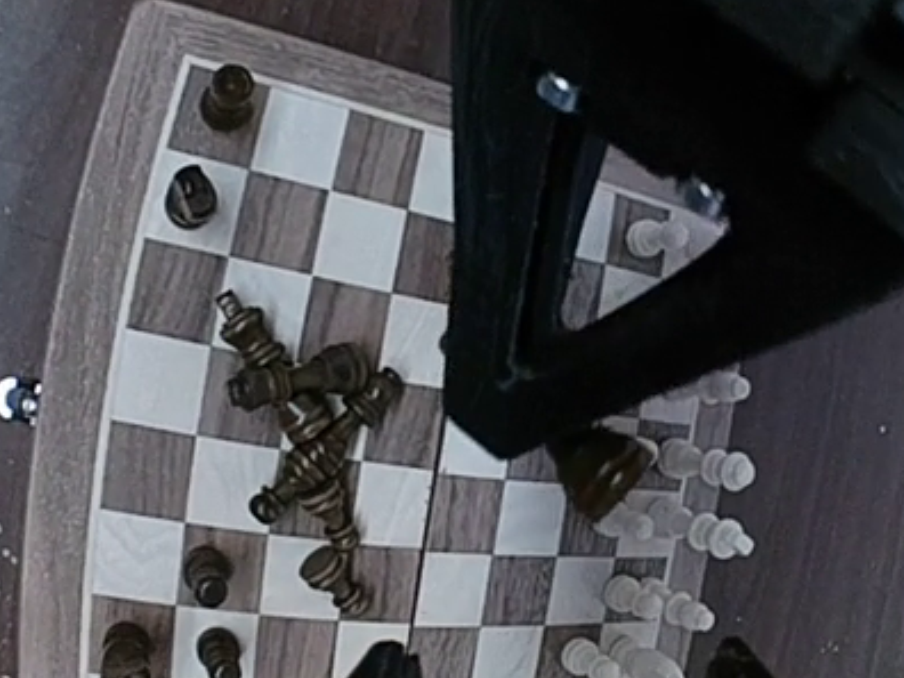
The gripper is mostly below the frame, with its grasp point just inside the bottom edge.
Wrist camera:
State the gripper-frame displacement from the fingertips to the dark pawn at 224,106.
Answer:
Left 10.3 cm; up 4.1 cm; forward 16.1 cm
How far are the pincers' tips from the square wooden chessboard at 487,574?
Answer:
20.6 cm
